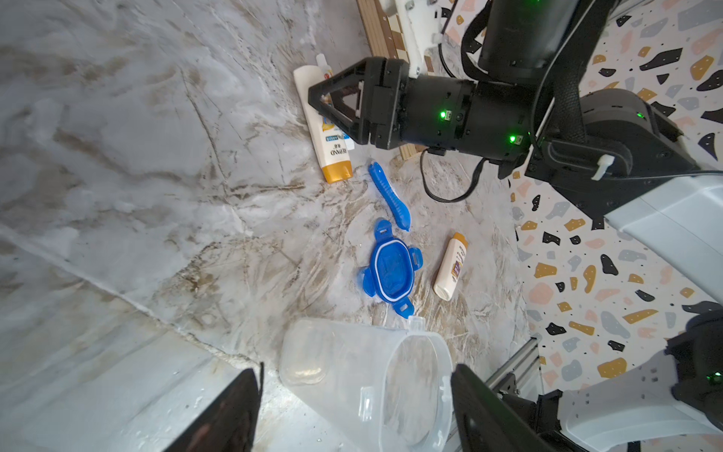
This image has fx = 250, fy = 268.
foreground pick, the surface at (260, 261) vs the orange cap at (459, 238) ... The surface at (260, 261)
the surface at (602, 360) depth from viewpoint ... 625 millimeters
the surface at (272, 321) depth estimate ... 242 millimeters
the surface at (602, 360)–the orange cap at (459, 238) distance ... 536 millimeters
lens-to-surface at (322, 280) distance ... 283 millimeters
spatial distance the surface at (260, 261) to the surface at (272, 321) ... 55 millimeters
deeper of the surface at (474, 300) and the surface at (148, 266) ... The surface at (474, 300)
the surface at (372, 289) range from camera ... 320 millimeters
